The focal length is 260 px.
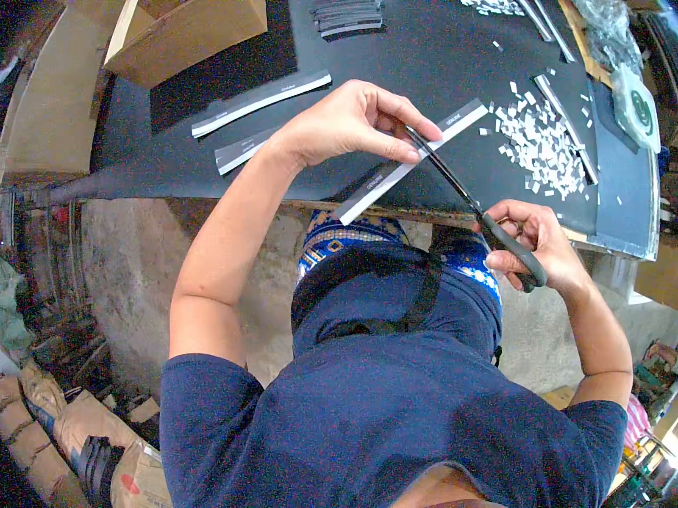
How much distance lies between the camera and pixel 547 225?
0.18 m

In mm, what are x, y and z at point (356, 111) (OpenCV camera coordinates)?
(13, -117, 189)

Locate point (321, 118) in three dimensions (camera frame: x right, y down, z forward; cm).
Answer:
(-1.5, -10.8, 18.8)

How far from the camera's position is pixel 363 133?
7.58 inches

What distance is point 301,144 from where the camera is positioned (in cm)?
19.7

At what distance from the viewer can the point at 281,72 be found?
284 millimetres

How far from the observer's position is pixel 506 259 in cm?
18.7

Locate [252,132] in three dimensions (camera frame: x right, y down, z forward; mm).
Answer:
(-115, -158, 301)

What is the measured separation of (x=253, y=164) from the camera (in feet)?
0.68

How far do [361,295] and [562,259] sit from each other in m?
0.25

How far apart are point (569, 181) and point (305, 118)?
15.32 inches

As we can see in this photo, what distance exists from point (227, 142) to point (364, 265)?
0.26 m

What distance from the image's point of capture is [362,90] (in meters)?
0.19

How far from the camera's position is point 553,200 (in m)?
0.28

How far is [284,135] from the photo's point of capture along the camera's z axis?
19.6cm
